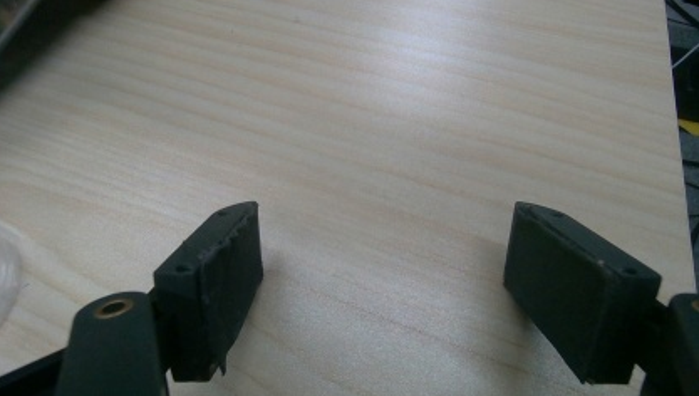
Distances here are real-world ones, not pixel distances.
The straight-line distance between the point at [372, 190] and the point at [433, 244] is 1.0 inches.
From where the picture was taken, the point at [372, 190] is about 4.7 inches away.
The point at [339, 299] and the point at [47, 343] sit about 3.1 inches from each other.
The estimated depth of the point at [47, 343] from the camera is 3.8 inches.
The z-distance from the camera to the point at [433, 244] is 4.4 inches.
